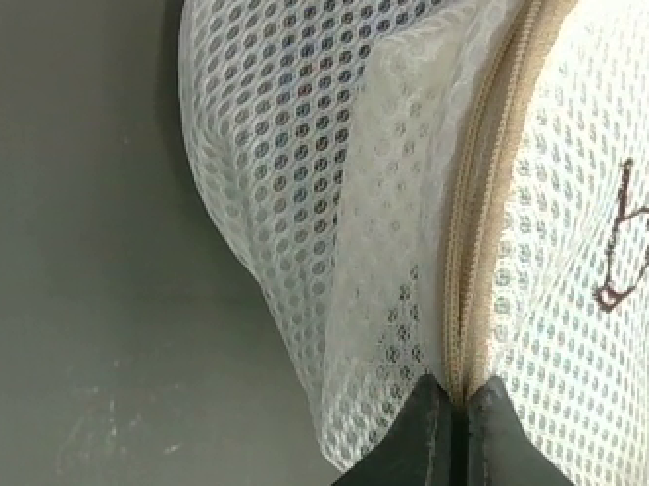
the surface at 259,196 distance to camera ... 6.7 inches.
the surface at 0,439 distance to camera ... 7.6 inches.
camera depth of the surface at 448,363 ... 5.1 inches.
distance camera to the surface at 540,194 ... 5.4 inches.
measured distance the surface at 183,475 to the surface at 540,194 ... 5.4 inches.
